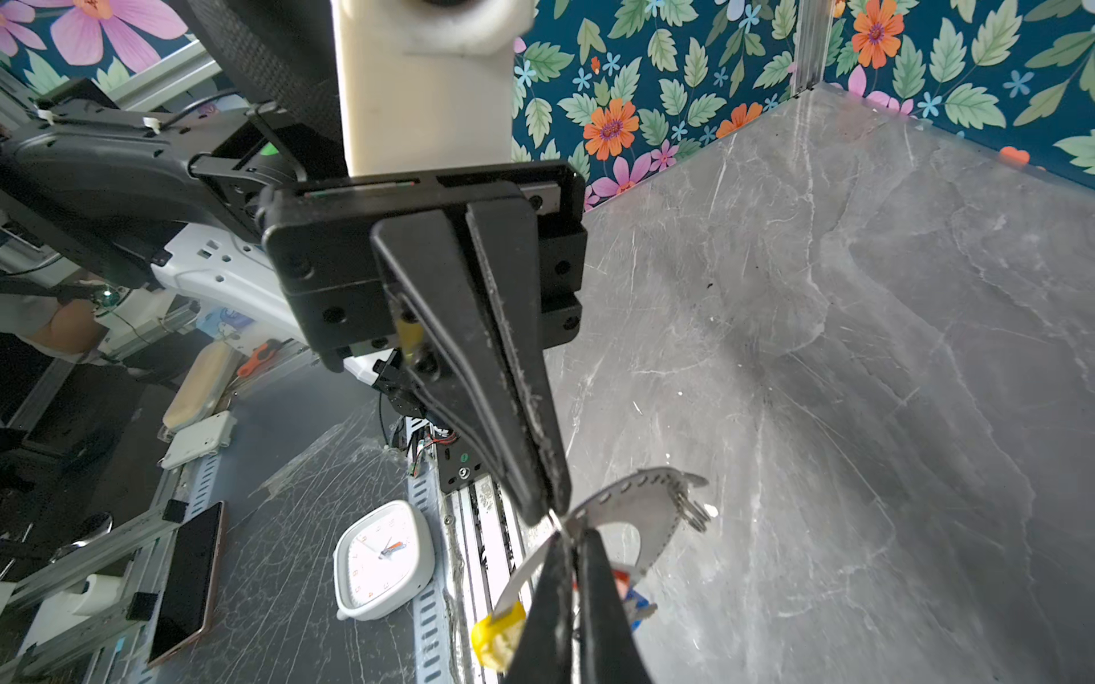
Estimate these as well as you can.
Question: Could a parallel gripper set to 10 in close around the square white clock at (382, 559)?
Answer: yes

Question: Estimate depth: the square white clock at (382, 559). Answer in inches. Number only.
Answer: 15.8

